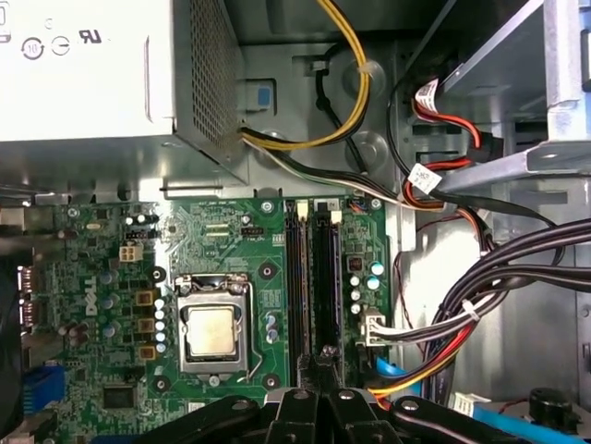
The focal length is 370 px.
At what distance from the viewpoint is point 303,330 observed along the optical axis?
242mm

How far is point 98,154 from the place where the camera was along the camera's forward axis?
0.133 meters

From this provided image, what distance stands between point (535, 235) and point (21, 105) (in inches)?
8.45

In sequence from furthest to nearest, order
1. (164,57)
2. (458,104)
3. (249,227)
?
1. (249,227)
2. (458,104)
3. (164,57)

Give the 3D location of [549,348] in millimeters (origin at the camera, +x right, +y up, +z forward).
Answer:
(188, -89, 265)

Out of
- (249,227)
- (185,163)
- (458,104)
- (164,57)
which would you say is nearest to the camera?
(164,57)

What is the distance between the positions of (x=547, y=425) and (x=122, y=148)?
0.286m

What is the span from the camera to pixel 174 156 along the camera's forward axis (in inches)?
5.55

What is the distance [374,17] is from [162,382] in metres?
0.275

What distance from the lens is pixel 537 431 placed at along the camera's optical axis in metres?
0.206

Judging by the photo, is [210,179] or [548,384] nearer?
[210,179]

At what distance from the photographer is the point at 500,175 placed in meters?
0.127

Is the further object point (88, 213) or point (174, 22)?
point (88, 213)

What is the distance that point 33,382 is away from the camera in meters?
0.228

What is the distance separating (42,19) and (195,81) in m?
0.046

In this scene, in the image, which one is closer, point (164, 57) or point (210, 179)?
point (164, 57)

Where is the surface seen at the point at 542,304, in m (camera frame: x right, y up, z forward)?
(0.182, -0.057, 0.265)

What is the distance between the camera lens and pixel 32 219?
0.757 feet

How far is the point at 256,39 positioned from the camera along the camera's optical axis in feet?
0.825

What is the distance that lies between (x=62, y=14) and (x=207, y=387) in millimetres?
224

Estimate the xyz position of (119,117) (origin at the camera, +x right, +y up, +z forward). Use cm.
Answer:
(-5.1, 3.2, 10.6)

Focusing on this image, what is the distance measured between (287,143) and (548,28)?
141mm

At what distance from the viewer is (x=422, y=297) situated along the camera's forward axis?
0.262 meters
